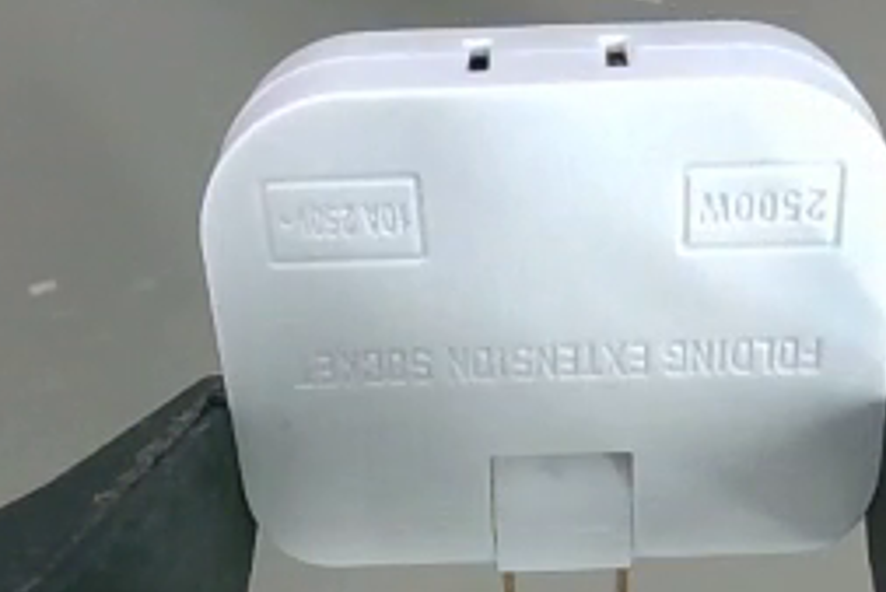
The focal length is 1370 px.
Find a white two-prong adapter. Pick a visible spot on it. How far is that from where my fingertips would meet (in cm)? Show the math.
Where the fingertips would meet: pixel (558, 413), depth ≈ 14.9 cm
White two-prong adapter: pixel (551, 285), depth ≈ 12.6 cm
Forward = object depth - fingertip depth = 12.6 - 14.9 = -2.3 cm
Right of the fingertips ≈ -0.1 cm
Down from the fingertips ≈ -1.5 cm
Straight-line distance = sqrt(forward^2 + right^2 + down^2) = sqrt((-2.3)^2 + (-0.1)^2 + (-1.5)^2) = 2.7 cm
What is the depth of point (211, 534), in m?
0.127
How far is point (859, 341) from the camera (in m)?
0.129
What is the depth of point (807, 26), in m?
0.323
